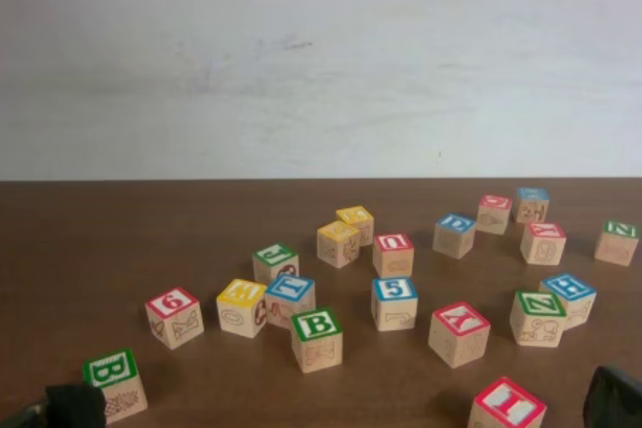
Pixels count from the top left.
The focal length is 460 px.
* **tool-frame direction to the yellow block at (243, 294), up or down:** Down.
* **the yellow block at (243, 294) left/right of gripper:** Left.
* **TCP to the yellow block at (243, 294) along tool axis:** 23.1 cm.
